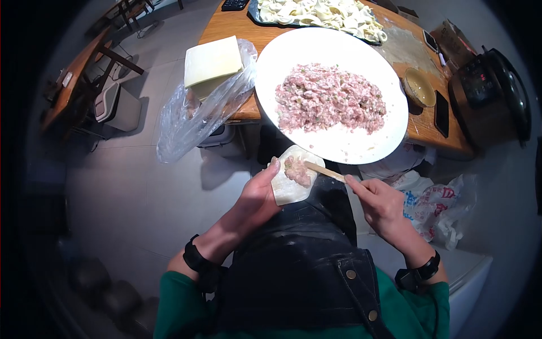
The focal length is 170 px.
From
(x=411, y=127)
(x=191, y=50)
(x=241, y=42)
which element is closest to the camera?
(x=191, y=50)

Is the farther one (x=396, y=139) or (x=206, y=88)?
(x=396, y=139)

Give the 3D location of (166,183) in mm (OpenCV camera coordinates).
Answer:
(-808, 50, 973)

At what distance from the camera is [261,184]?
0.254m

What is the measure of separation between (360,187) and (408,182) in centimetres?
76.1

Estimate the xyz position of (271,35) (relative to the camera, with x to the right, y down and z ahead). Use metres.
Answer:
(-0.035, -0.353, 0.330)

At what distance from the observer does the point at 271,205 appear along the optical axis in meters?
0.275

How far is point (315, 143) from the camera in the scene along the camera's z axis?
294 millimetres

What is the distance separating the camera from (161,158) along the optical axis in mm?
285

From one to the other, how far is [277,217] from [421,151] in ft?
2.652

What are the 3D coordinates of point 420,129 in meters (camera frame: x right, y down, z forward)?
(0.360, -0.127, 0.350)

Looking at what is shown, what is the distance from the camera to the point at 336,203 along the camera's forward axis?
1.363 feet

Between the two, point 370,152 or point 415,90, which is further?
point 415,90

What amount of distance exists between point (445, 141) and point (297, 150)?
0.488 meters

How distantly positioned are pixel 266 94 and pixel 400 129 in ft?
0.968

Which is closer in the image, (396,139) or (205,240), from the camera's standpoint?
(205,240)

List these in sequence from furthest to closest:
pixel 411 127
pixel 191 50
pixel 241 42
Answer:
pixel 411 127 → pixel 241 42 → pixel 191 50

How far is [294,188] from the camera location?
28.1 centimetres

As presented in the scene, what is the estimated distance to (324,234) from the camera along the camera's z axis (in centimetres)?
33.4

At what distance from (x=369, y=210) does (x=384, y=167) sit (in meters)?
0.714

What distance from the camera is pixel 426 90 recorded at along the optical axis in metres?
0.311

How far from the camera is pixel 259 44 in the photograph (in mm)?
324

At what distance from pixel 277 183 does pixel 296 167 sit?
0.040m
